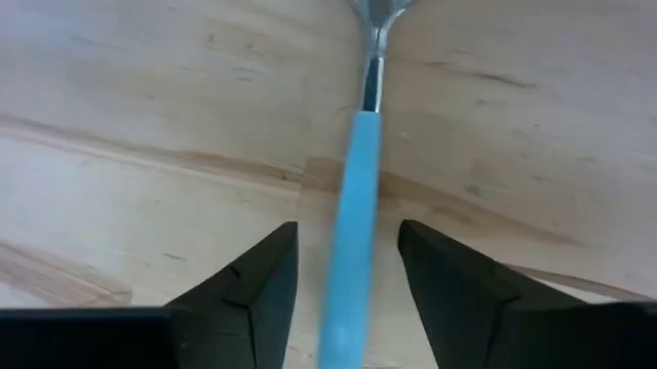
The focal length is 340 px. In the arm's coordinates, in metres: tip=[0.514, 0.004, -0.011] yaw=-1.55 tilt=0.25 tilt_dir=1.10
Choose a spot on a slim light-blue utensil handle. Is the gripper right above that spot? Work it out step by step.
Slim light-blue utensil handle: pixel (343, 334)
Going straight down, the gripper lands at: (359, 239)
Error right in the picture ≈ -0.001 m
Error up in the picture ≈ -0.019 m
Picture right, in the arm's axes = (cos(yaw), sin(yaw)) = (cos(-1.55), sin(-1.55)) = (0.021, -1.000)
Picture up, in the arm's axes = (-sin(yaw), cos(yaw)) = (1.000, 0.021)
Move = error right × picture right + error up × picture up = -0.001 × (0.021, -1.000) + (-0.019) × (1.000, 0.021) = (-0.019, 0.001) m
New position = tip + move = (0.514, 0.004) + (-0.019, 0.001) = (0.495, 0.005) m
Distance to move = √((-0.019)² + 0.001²) = 0.019 m
Lined up (within 0.02 m)? 0.019 < 0.02, so yes
